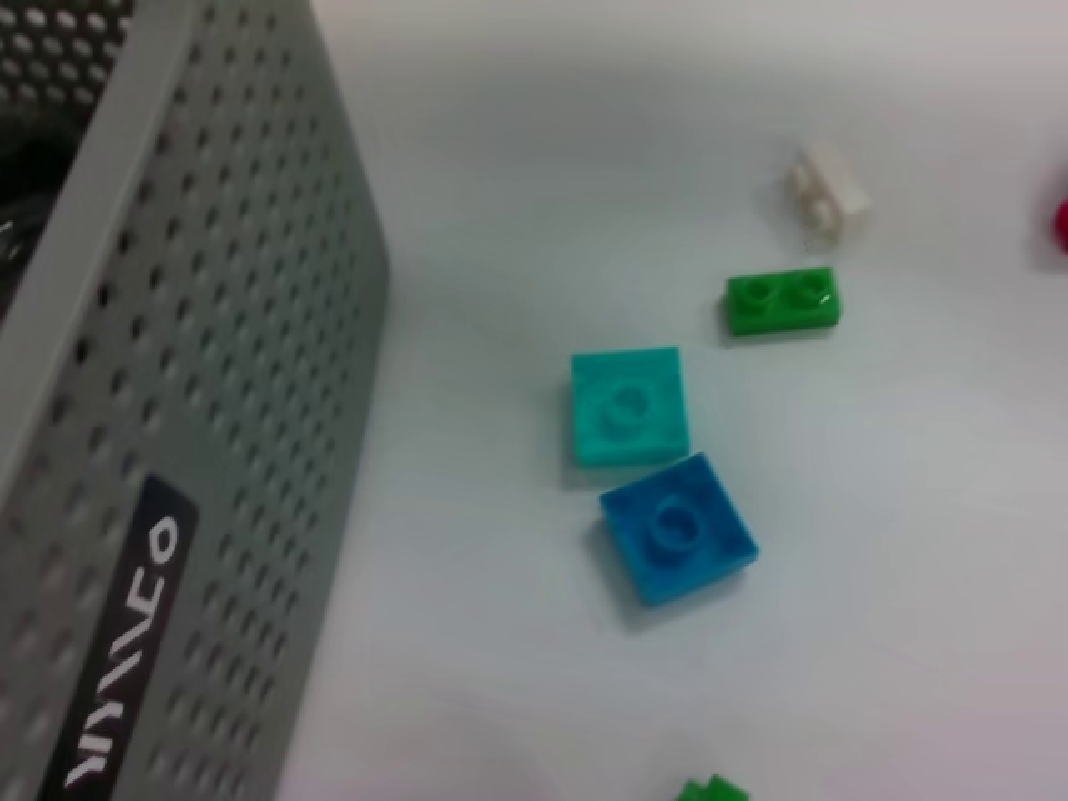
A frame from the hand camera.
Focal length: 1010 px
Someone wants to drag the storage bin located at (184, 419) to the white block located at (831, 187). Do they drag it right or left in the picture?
right
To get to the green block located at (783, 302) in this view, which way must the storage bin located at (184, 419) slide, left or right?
right
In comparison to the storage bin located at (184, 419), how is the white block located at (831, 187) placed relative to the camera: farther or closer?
farther
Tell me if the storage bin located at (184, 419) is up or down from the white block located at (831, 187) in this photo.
down
